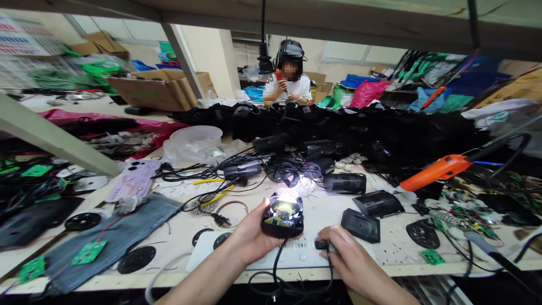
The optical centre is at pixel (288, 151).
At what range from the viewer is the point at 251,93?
6.079ft

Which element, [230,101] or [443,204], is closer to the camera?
[443,204]

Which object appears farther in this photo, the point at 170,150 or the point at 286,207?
the point at 170,150

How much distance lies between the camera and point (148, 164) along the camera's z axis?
0.424 meters

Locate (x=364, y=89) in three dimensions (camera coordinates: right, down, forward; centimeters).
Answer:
(117.3, -126.9, 206.5)

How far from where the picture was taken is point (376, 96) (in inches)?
82.93

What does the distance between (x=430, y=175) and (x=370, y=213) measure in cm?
18.9

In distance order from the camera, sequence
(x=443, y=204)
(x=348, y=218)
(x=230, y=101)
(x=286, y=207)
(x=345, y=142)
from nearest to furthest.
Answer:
(x=286, y=207)
(x=348, y=218)
(x=443, y=204)
(x=345, y=142)
(x=230, y=101)

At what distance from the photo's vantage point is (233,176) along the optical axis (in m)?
0.392

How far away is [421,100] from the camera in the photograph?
6.999 feet

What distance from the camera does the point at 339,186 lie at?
1.290 ft

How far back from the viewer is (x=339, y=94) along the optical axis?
262.6 cm

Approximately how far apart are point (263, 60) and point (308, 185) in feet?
1.377

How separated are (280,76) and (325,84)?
7.244 feet

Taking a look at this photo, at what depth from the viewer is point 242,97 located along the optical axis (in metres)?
1.808

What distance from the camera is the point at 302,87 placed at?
1.176 meters

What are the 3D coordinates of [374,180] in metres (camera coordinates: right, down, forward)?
(0.322, 0.143, 0.502)

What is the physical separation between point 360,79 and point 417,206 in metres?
2.762

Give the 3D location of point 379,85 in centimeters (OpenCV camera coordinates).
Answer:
(136.8, -131.3, 201.1)

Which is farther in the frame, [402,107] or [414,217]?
[402,107]

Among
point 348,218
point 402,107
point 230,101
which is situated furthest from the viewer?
point 402,107

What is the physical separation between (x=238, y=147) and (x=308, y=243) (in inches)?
16.34

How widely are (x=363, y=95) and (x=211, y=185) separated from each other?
258.5 cm
